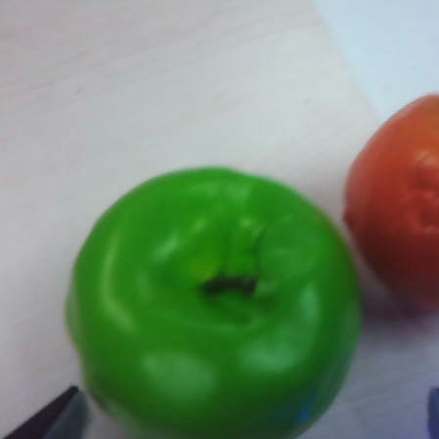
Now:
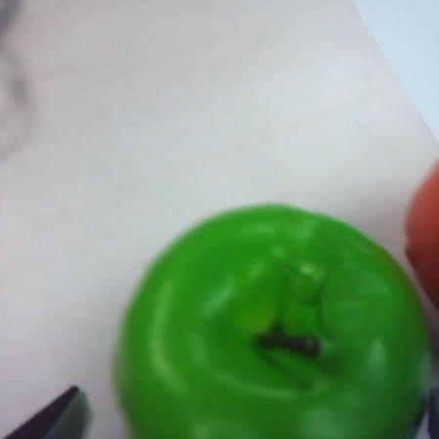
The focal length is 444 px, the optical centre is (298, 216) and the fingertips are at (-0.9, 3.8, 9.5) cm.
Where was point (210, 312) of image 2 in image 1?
[157, 261]
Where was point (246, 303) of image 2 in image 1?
[191, 253]
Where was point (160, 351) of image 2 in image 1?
[108, 291]
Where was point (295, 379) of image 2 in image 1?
[235, 316]
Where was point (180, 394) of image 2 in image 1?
[127, 328]
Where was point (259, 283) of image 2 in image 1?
[203, 235]
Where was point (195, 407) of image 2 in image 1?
[142, 339]
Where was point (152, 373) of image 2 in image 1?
[101, 311]
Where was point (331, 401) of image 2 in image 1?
[267, 333]
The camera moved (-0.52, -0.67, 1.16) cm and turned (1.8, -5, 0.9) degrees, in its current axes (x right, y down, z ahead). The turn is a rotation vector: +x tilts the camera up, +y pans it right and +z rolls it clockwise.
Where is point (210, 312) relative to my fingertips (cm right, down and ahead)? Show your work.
Match in image 1: (157, 261)
Lens distortion: small
With the camera's turn undone = (157, 261) rotated by (-1.8, 5, -0.9) degrees = (199, 276)
Parallax in y = 276 - 312 = -36 px
Pixels from centre = 276 - 216 = 60 px
Depth = (focal length × move down - pixels from centre × move ahead) / parallax = (444 × (-0.67) - 60 × 1.16) / (-36) = (-297.48 - 69.6) / (-36) = -367.08 / (-36) = 10.2 cm
Right of the camera = (x - centre x) × depth / focal length = (210 - 298) × 10.2 / 444 = -2.0 cm
Down from the camera = (y - centre y) × depth / focal length = (312 - 216) × 10.2 / 444 = 2.2 cm
Offset = (right, down, depth) - fingertips = (-2.0, 2.2, 10.2) - (-0.9, 3.8, 9.5) = (-1.1, -1.6, 0.7) cm
Is that point where the fingertips would close? maybe
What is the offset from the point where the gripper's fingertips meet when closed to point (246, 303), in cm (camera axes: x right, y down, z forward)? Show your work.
Match in image 1: (191, 253)
Lens distortion: small
With the camera's turn undone = (191, 253) rotated by (-1.8, 5, -0.9) degrees = (232, 268)
Parallax in y = 268 - 303 = -35 px
Pixels from centre = 268 - 216 = 52 px
Depth = (focal length × move down - pixels from centre × move ahead) / parallax = (444 × (-0.67) - 52 × 1.16) / (-35) = (-297.48 - 60.32) / (-35) = -357.8 / (-35) = 10.2 cm
Right of the camera = (x - centre x) × depth / focal length = (246 - 298) × 10.2 / 444 = -1.2 cm
Down from the camera = (y - centre y) × depth / focal length = (303 - 216) × 10.2 / 444 = 2.0 cm
Offset = (right, down, depth) - fingertips = (-1.2, 2.0, 10.2) - (-0.9, 3.8, 9.5) = (-0.3, -1.8, 0.7) cm
Is that point where the fingertips would close? maybe
